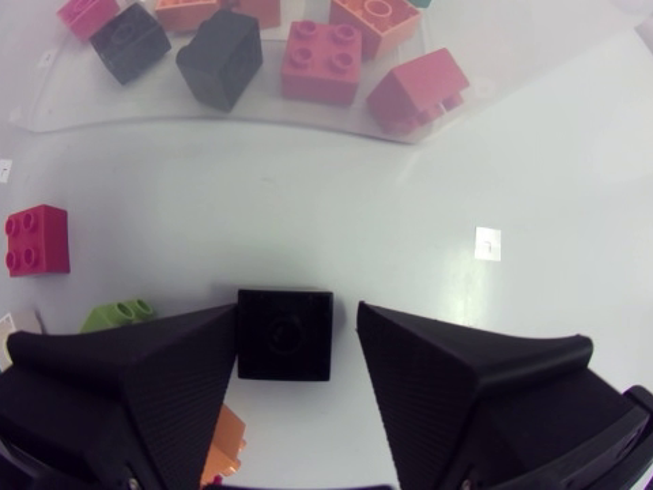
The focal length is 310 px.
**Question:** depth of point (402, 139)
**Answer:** 127 mm

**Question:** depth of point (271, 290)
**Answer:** 116 mm

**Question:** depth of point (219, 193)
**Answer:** 122 mm

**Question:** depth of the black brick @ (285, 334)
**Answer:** 116 mm

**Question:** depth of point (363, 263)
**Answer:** 126 mm

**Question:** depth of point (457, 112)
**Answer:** 93 mm

